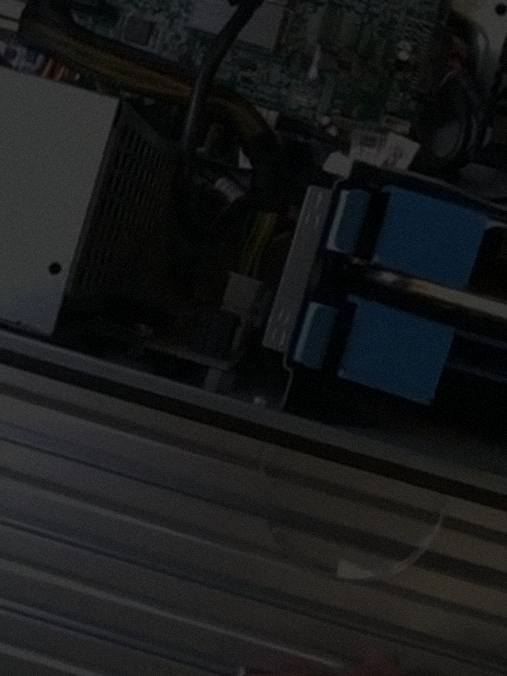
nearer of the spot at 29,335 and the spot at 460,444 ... The spot at 29,335.
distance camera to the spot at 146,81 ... 23.9 cm.
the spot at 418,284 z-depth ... 18.5 cm.
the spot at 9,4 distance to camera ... 31.9 cm.
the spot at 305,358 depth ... 17.8 cm.
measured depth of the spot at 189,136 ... 23.5 cm.
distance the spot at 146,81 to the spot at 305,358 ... 12.4 cm.
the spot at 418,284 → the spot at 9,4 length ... 25.2 cm.
